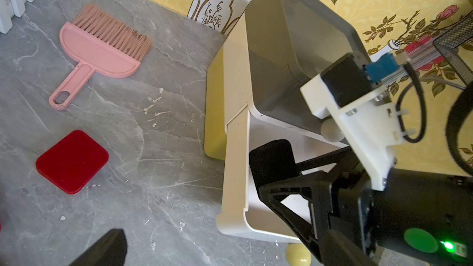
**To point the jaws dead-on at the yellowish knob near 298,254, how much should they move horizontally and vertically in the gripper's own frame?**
Right by 9.1cm / down by 14.8cm.

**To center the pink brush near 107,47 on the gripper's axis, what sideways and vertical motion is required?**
Left by 18.9cm / up by 3.8cm.

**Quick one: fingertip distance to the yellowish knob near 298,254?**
Approximately 19.6cm.

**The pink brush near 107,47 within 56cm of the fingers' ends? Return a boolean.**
True

